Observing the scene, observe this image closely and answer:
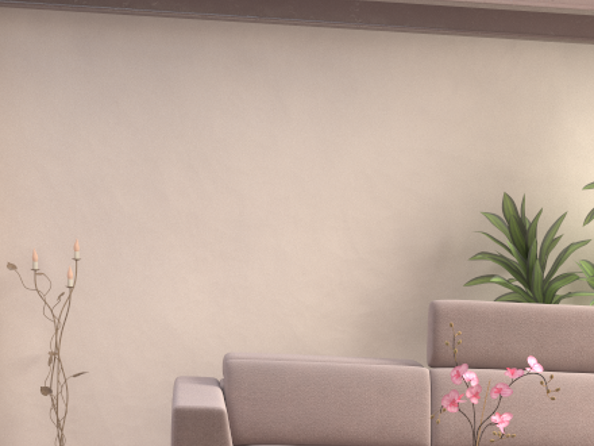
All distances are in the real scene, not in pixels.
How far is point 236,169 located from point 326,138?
42 cm

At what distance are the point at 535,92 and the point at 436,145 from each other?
1.60ft

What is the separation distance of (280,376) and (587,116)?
2.05 metres

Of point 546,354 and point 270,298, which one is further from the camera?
point 270,298

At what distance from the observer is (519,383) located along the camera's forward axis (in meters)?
4.89

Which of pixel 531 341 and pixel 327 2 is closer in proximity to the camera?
pixel 531 341

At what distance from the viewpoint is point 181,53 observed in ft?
19.1

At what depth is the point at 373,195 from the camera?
19.3 feet

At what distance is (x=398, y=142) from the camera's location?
588 cm

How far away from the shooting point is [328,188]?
5.86 meters

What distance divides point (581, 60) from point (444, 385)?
1819 millimetres

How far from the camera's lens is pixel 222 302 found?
5807 millimetres

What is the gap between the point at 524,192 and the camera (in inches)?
233

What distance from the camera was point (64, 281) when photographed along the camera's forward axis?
18.9 feet

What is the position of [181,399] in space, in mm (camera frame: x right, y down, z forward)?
(-403, 588, 4325)

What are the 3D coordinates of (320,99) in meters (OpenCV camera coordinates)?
(0.10, -0.51, 5.86)

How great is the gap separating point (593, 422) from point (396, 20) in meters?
2.02

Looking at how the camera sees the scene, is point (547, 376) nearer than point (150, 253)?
Yes

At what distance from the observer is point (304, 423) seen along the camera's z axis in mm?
4709

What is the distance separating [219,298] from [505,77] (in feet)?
5.19

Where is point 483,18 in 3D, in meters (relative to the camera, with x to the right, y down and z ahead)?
(0.81, -0.83, 5.91)
